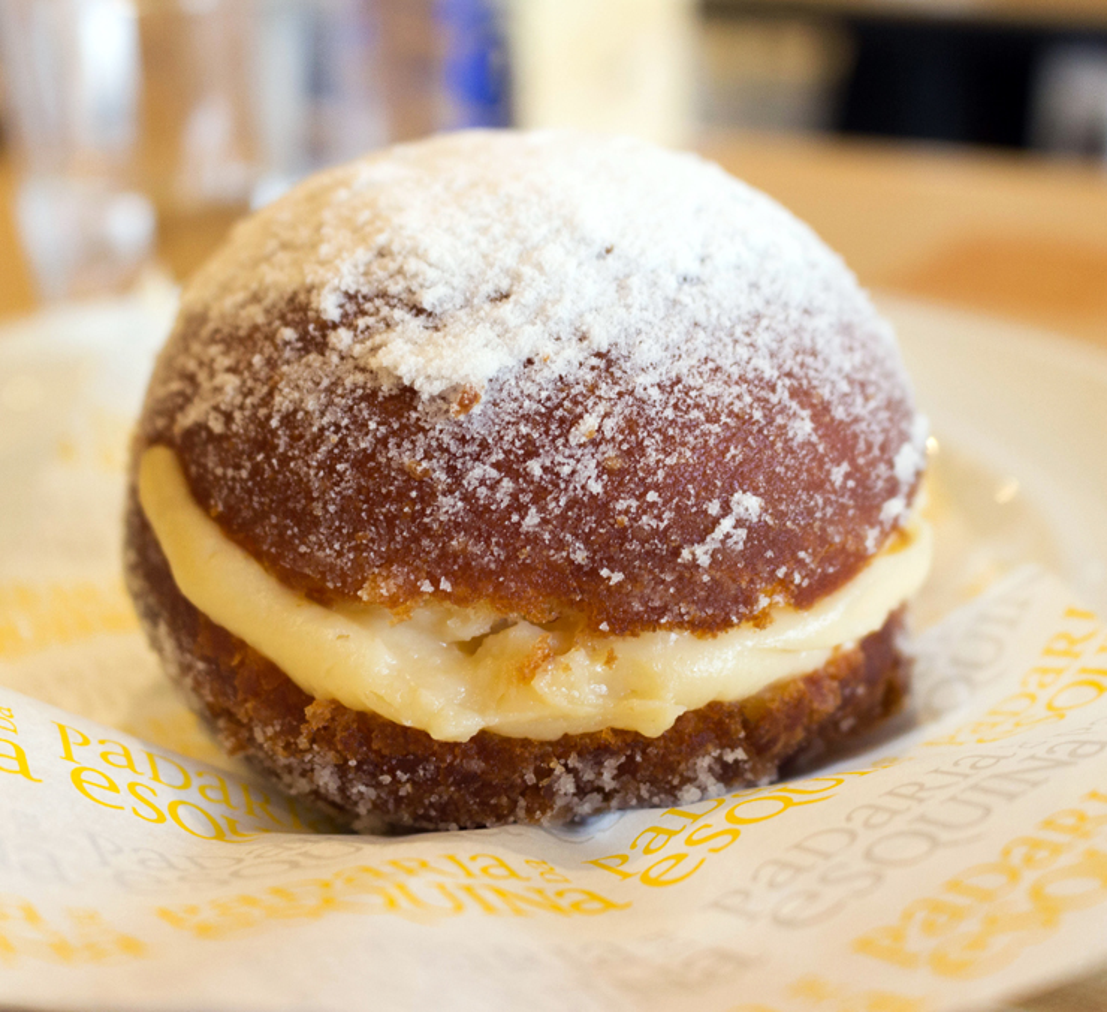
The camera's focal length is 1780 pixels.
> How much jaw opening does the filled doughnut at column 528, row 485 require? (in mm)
88 millimetres, roughly.
